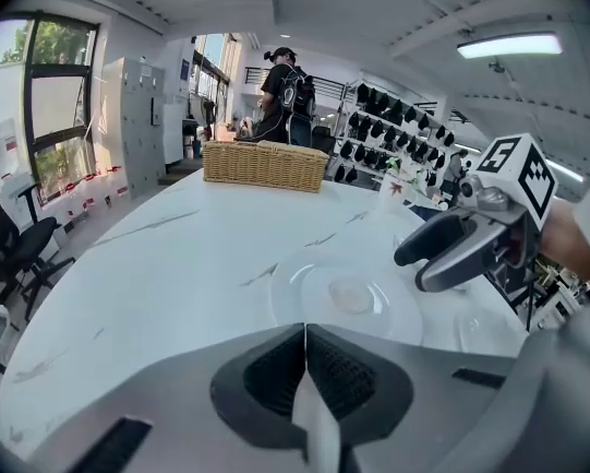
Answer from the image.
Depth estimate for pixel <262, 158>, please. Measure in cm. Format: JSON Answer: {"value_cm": 36.9}
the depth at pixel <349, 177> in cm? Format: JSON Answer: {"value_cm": 244.0}
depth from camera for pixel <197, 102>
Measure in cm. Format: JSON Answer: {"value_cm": 288.9}
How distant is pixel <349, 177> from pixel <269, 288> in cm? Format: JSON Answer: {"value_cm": 264.0}
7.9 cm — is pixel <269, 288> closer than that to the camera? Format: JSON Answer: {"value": false}
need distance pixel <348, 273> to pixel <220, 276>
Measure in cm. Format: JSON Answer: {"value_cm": 14.3}
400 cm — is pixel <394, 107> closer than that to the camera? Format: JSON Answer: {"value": true}
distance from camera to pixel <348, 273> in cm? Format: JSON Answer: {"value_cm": 18.9}
